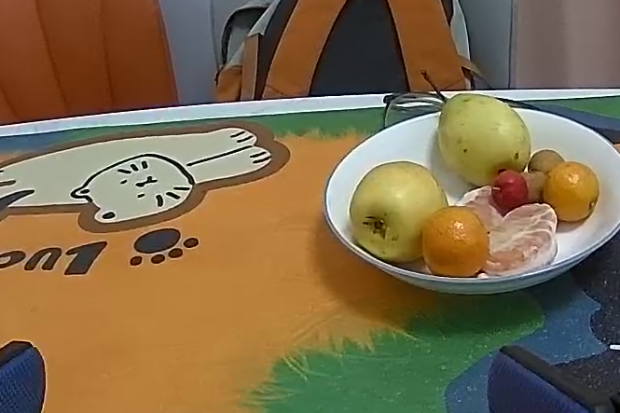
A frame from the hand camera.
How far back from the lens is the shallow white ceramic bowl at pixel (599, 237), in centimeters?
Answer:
37.7 centimeters
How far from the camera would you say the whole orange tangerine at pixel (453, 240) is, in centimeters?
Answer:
36.6 centimeters
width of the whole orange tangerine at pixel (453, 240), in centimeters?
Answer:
3.7 centimeters
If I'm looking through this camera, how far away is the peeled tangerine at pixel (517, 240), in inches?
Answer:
15.2 inches
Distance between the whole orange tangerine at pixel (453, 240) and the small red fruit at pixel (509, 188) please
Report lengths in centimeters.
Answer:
9.0 centimeters
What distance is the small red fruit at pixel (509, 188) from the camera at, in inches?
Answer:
16.9 inches
